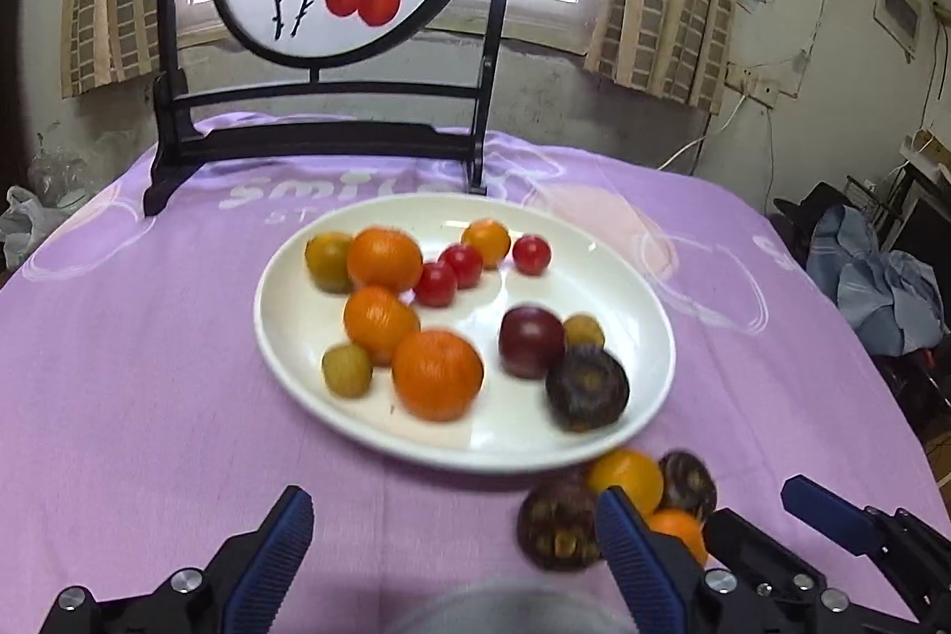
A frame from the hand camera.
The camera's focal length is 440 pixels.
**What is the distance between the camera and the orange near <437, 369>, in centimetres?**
20.0 cm

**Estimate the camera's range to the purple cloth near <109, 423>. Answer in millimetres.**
194 mm

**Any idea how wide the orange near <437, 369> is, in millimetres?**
43 mm

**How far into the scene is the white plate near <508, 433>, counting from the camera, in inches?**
8.7 in

